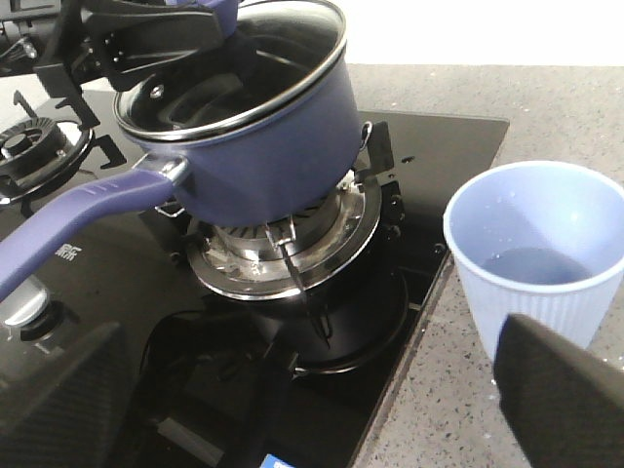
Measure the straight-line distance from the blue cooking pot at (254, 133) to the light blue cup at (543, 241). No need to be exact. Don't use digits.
one hundred seventy-six millimetres
